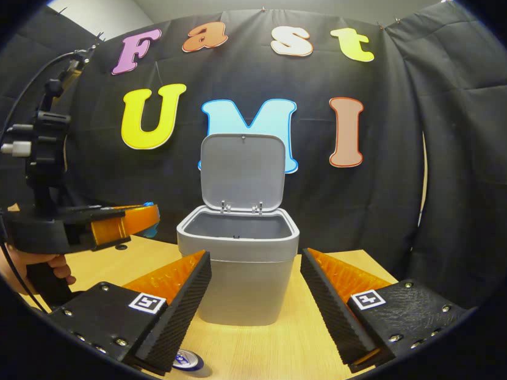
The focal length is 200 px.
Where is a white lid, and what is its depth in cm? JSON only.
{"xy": [241, 157], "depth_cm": 42.1}
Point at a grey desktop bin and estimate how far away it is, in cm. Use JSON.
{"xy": [239, 227], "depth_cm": 44.6}
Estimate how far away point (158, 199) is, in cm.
68.8
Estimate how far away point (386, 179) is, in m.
0.653
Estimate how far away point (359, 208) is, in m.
0.681
